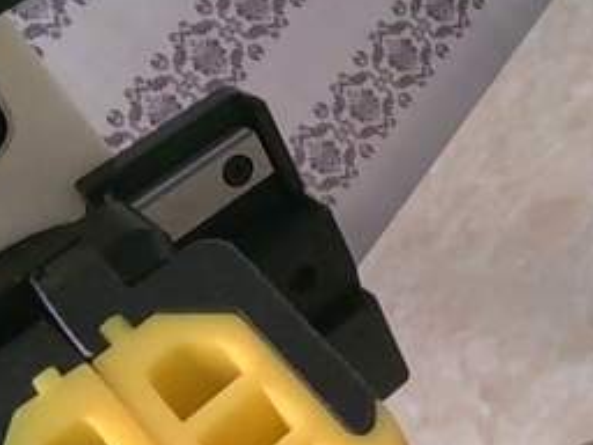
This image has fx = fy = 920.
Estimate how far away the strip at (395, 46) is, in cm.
85.9
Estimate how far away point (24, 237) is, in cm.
15.5
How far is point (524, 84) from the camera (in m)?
0.761
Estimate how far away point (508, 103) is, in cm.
76.7
